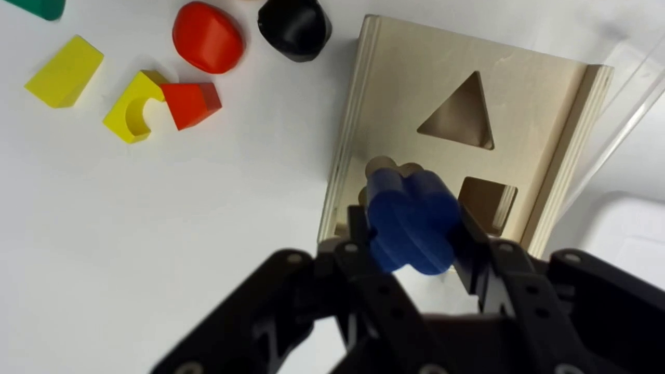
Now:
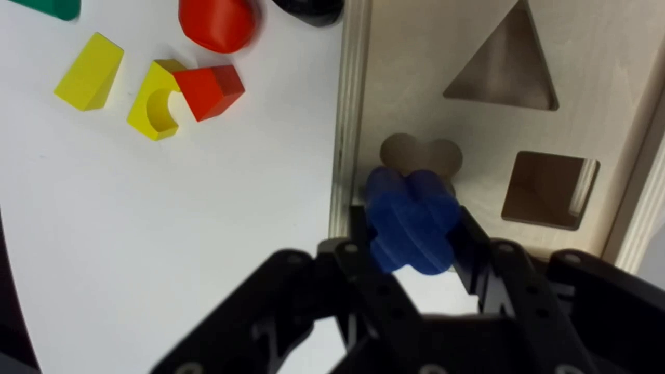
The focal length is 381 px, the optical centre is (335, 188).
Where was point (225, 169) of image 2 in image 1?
[193, 176]
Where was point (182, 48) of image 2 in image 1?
[166, 62]
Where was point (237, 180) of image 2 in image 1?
[203, 187]
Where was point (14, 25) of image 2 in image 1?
out of view
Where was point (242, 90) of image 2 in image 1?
[219, 107]
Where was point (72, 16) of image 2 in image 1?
[55, 17]
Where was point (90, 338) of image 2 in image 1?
[14, 343]
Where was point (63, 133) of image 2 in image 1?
[22, 126]
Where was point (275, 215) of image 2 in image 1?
[237, 223]
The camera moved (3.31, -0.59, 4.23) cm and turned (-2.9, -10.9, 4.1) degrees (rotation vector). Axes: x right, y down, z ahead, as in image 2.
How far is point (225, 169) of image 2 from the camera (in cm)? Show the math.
In image 1: (193, 176)
Lens distortion: small
With the camera's turn undone = (193, 176) rotated by (2.9, 10.9, -4.1) degrees = (270, 165)
Parallax in x = 270 − 225 = 45 px
Pixels from centre = 270 − 335 = -65 px
Depth = (focal length × move right − pixels from centre × move ahead) / parallax = (381 × 3.31 − (-65) × 4.23) / 45 = (1261.11 − (-274.95)) / 45 = 1536.06 / 45 = 34.1 cm
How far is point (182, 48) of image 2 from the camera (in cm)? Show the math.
In image 1: (166, 62)
Lens distortion: small
With the camera's turn undone = (166, 62) rotated by (2.9, 10.9, -4.1) degrees = (236, 59)
Parallax in x = 236 − 182 = 54 px
Pixels from centre = 236 − 335 = -99 px
Depth = (focal length × move right − pixels from centre × move ahead) / parallax = (381 × 3.31 − (-99) × 4.23) / 54 = (1261.11 − (-418.77)) / 54 = 1679.88 / 54 = 31.1 cm
